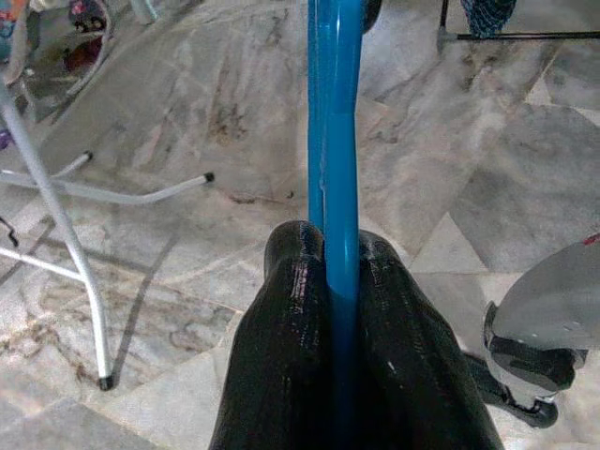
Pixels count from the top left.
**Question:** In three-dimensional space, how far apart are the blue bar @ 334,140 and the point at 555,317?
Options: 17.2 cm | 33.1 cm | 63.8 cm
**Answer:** 33.1 cm

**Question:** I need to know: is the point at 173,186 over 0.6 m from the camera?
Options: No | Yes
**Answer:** Yes

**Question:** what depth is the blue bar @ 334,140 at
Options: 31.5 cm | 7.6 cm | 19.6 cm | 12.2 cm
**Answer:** 7.6 cm

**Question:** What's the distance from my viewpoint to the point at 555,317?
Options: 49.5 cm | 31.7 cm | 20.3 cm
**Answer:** 31.7 cm

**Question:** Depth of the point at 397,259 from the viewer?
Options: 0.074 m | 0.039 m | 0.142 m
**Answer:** 0.074 m

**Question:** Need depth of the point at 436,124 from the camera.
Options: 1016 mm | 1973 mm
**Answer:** 1016 mm

